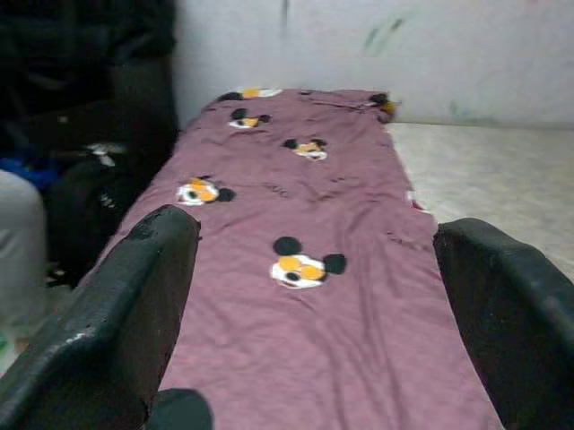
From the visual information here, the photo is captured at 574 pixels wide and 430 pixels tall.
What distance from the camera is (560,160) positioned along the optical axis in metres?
1.015

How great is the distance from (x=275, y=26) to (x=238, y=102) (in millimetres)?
261

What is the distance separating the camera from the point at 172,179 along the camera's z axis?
860 mm

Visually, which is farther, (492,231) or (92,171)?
(92,171)

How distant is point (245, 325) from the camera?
0.522 metres

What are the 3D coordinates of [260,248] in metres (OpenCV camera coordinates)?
(-0.049, 0.064, 0.662)

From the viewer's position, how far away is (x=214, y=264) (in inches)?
24.71

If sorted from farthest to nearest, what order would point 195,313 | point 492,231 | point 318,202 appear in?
point 318,202, point 195,313, point 492,231

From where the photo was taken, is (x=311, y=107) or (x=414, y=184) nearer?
(x=414, y=184)

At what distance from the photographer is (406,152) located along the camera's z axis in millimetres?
1041

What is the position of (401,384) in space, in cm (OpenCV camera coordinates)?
(13.7, 20.7, 44.1)

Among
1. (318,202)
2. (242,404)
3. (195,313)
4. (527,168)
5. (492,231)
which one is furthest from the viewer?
(527,168)

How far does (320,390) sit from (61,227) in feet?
2.709

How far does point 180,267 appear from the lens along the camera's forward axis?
0.085 meters

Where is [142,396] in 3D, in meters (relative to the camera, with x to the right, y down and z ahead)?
(-0.027, 0.034, 0.068)

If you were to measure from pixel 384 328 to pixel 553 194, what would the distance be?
638mm

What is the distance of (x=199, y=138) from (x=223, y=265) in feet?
1.683

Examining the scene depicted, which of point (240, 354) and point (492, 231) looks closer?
point (492, 231)

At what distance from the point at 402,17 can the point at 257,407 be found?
1123mm

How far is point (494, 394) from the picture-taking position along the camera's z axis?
7.5cm

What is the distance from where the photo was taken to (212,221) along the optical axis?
73.3cm

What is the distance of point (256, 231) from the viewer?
70.4cm

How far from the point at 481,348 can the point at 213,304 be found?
513mm
